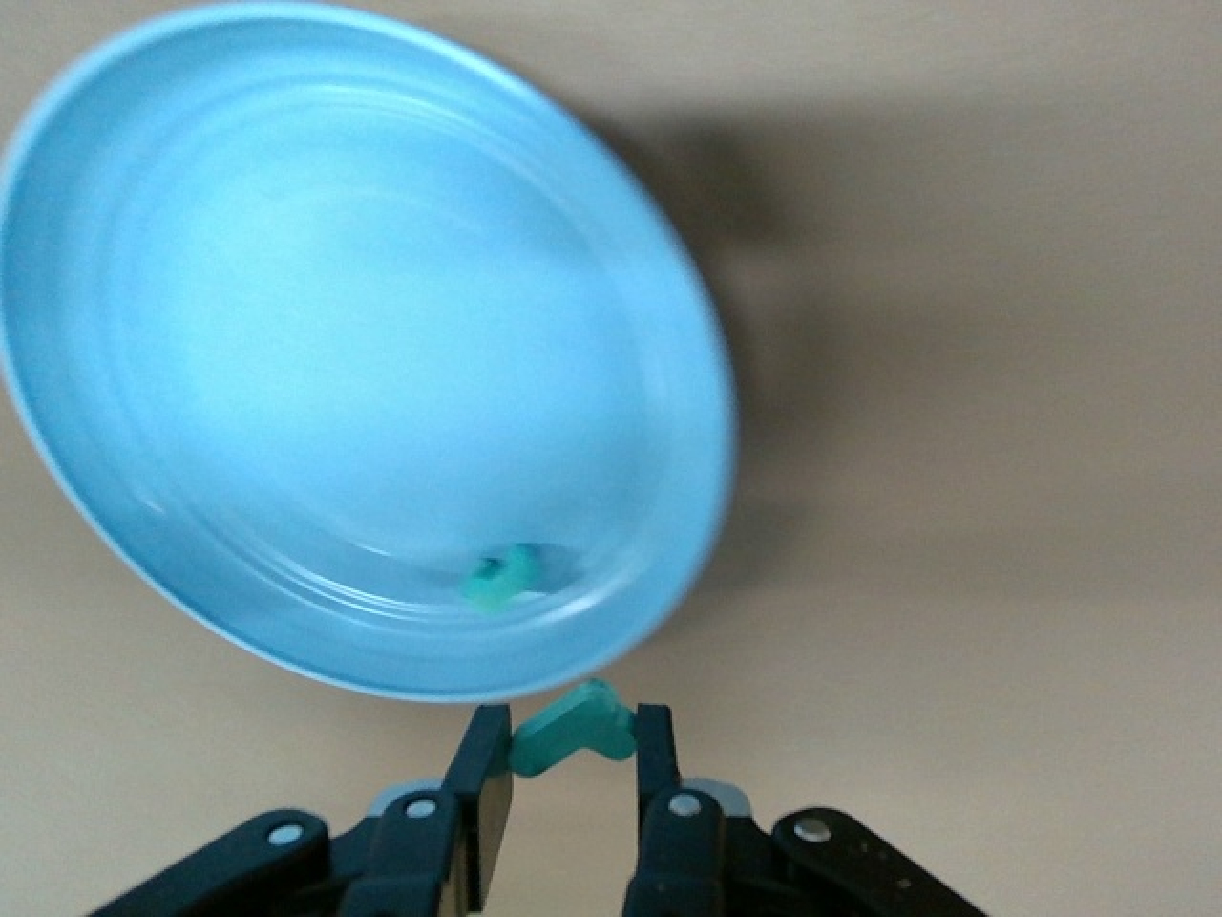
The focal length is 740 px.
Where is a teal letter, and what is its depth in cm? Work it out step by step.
Location: (575, 730)
Edges: (512, 737), (632, 715)
Size in the image = sqrt((632 - 512)**2 + (737 - 715)**2) = 122 px
Actual size ~ 2.5 cm
Distance = focal length * actual size / size in the image = 740 * 2.5 / 122 = 15.2 cm
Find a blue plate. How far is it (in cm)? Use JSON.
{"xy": [230, 610], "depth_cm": 24.1}
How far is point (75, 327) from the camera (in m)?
0.202
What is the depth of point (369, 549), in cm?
24.0
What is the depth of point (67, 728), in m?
0.318
